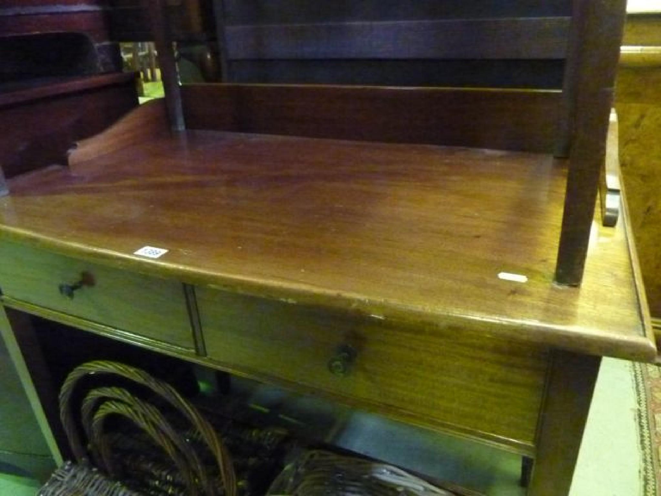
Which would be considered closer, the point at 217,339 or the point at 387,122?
the point at 217,339

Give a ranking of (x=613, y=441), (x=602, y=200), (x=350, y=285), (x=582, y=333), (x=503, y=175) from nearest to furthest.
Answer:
(x=582, y=333), (x=350, y=285), (x=602, y=200), (x=503, y=175), (x=613, y=441)

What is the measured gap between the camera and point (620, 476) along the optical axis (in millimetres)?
1116

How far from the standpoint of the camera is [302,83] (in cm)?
113

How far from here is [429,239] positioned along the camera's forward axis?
1.99 feet

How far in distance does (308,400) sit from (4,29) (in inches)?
42.8

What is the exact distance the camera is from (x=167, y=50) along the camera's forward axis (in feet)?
3.59

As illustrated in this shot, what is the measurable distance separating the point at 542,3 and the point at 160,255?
2.42 feet

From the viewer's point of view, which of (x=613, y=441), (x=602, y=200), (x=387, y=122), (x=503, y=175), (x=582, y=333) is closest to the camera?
(x=582, y=333)

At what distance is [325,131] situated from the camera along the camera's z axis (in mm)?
1049

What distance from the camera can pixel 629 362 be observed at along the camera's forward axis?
58.0 inches

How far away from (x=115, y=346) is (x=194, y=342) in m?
0.53

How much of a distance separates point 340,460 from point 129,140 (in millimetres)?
721

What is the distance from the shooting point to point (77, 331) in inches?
40.2

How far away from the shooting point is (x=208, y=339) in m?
0.67

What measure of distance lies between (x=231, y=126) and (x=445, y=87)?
45cm

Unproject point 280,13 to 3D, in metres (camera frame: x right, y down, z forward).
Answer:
(-0.10, -0.48, 1.09)

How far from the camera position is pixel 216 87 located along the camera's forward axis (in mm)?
1113

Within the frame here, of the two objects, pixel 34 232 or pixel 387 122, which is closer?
pixel 34 232

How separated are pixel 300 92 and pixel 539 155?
454 millimetres

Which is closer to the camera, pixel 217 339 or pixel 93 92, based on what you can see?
pixel 217 339

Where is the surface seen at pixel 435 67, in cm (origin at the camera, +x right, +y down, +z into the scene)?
(20, -34, 100)

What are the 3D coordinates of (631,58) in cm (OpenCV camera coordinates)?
(62, -39, 112)
